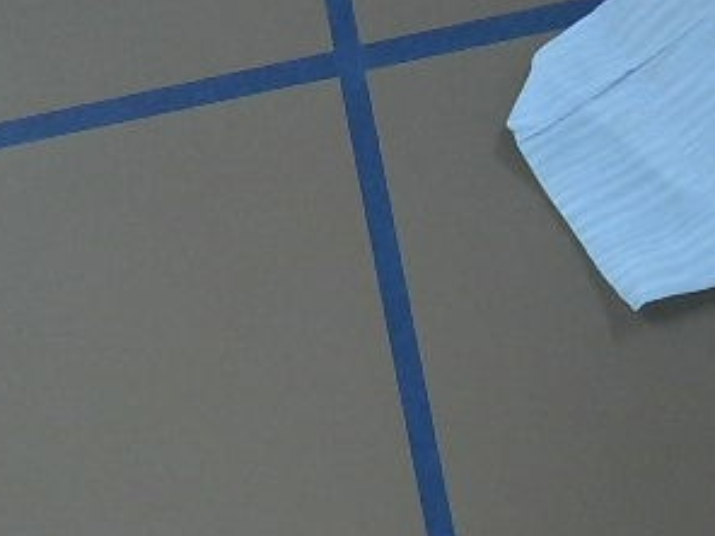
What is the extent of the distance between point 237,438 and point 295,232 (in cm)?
7.9

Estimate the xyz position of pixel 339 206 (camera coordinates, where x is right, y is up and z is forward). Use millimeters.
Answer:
(-7, 23, 420)

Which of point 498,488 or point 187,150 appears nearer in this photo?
point 498,488

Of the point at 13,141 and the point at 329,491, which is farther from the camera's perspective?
the point at 13,141

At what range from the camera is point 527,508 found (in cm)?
39.7

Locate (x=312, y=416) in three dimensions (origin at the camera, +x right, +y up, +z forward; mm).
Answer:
(-16, -54, 408)

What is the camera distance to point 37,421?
41.6 cm

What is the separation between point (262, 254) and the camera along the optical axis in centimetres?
41.9

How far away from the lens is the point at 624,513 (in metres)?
0.394

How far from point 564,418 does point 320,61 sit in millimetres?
161

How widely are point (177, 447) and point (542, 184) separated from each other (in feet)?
0.541

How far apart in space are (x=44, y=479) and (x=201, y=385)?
68 millimetres

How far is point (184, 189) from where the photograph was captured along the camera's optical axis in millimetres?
426

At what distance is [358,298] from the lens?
414 millimetres

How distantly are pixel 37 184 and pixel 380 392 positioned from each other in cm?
15.2

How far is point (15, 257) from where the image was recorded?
42.7cm

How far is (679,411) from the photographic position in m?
0.398

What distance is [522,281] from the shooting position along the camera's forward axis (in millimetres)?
410

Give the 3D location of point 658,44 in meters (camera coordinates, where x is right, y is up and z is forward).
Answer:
(0.109, 0.081, 0.419)

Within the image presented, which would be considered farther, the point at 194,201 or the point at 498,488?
the point at 194,201

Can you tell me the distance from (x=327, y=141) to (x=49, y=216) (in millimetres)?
109
